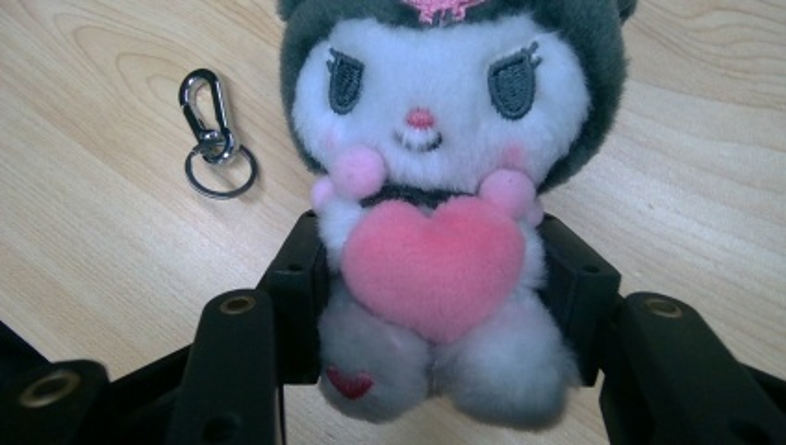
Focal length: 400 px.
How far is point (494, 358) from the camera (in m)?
0.071
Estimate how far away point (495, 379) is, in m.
0.070
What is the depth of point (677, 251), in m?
0.160
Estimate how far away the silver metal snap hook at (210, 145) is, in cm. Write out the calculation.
True size ≈ 5.9 cm
Edges: (182, 82), (233, 195)
Size in pixels = √((233 − 182)² + (195 − 82)²) = 124 px
Depth = focal length × true size ÷ size in pixels = 400 × 5.9 ÷ 124 = 19.0 cm
